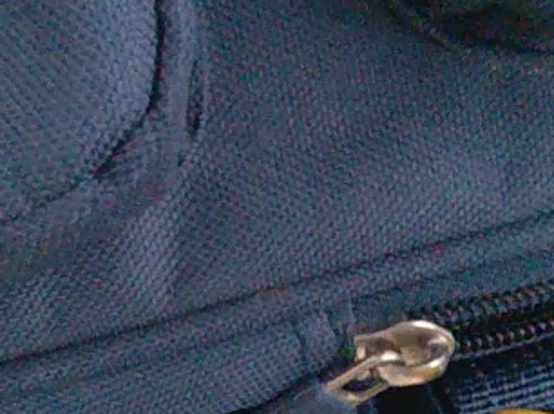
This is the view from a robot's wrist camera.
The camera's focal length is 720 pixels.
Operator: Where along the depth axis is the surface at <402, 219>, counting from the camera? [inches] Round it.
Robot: ~4 inches
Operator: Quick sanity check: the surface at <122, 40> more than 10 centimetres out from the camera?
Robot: no
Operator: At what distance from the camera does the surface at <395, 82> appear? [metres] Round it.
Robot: ~0.10 metres
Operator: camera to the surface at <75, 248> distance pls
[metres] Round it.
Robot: ~0.08 metres
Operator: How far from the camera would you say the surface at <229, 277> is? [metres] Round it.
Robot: ~0.09 metres
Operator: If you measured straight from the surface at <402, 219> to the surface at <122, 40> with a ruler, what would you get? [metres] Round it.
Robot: ~0.04 metres
